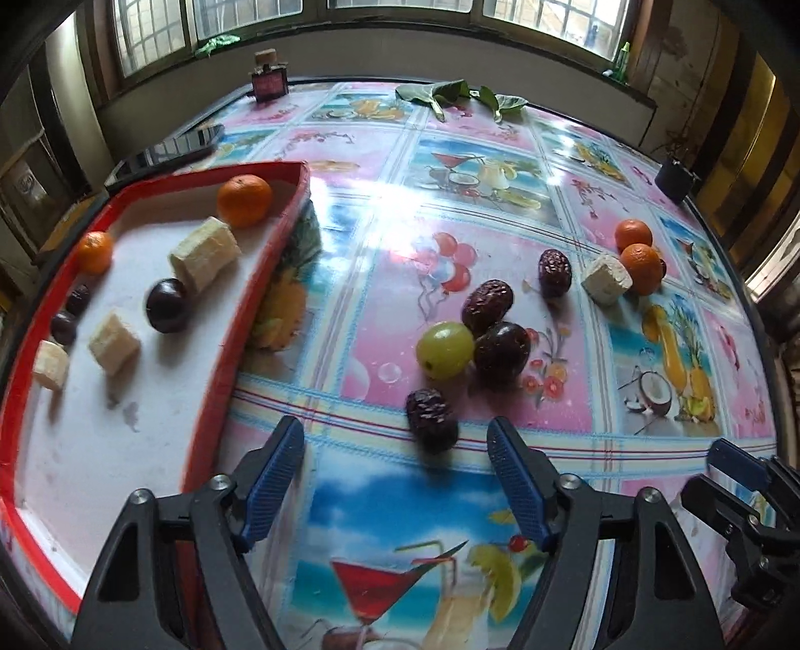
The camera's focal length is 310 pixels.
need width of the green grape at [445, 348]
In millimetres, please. Somewhere near 25 millimetres.
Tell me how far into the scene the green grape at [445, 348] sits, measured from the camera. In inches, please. The depth is 4.8 inches.
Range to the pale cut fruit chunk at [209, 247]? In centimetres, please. Roughly 13.8 centimetres from the viewpoint.
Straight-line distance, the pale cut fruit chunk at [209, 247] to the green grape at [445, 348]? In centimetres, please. ~13.1 centimetres
